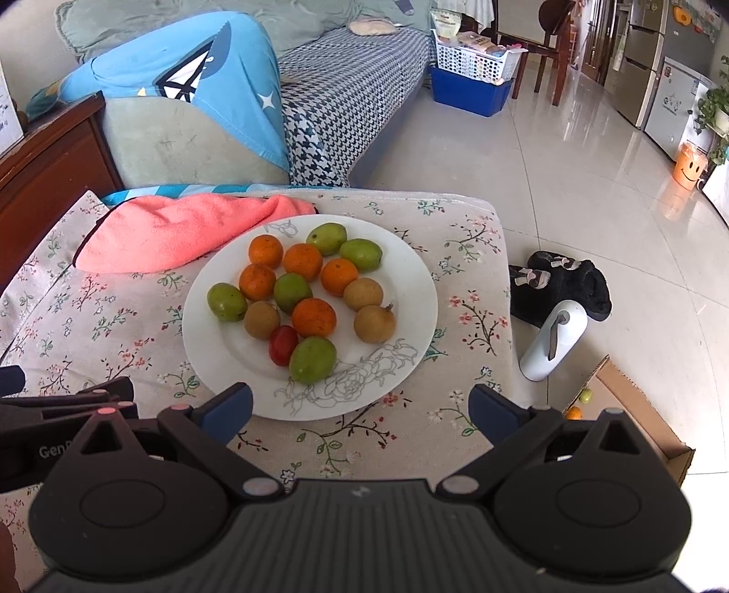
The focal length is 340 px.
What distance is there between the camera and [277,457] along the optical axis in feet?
0.647

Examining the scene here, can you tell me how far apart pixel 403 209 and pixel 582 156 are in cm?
142.3

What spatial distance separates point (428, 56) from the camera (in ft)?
4.318

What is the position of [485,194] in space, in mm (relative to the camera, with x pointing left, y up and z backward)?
(-384, 342, -943)

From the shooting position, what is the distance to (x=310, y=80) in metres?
0.555

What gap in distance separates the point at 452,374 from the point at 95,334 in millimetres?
325

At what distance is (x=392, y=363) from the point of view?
227 millimetres

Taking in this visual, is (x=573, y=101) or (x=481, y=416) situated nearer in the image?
(x=481, y=416)

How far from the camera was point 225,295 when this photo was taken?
24.6cm

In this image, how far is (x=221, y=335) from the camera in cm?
24.7

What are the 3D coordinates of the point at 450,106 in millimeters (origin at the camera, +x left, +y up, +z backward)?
(-459, 1011, -1450)

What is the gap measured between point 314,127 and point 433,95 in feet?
4.819

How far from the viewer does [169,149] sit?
0.396 m

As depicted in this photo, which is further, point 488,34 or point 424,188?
point 488,34

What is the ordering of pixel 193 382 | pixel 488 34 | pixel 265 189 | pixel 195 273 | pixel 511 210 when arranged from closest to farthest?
pixel 193 382, pixel 195 273, pixel 265 189, pixel 511 210, pixel 488 34

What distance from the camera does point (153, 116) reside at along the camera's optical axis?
1.158 ft

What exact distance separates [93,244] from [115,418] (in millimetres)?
350

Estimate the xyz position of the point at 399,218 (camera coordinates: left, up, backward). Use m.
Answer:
(-0.042, 0.093, -0.348)

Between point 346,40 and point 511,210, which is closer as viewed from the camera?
point 511,210

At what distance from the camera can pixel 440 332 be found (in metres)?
0.259

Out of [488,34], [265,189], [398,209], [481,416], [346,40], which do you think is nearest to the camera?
[481,416]

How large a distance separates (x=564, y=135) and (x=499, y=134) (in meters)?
0.467

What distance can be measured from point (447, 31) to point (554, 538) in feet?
5.752
